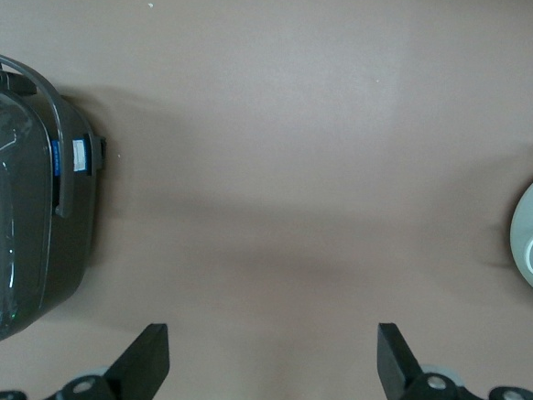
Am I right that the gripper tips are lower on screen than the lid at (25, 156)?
Yes.
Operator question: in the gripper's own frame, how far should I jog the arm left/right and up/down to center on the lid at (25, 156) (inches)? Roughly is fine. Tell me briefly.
You'd move 13in left and 3in up.
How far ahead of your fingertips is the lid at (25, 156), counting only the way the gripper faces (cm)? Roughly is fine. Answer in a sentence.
The remaining forward travel before the fingers are even with the lid at (25, 156) is 27cm.
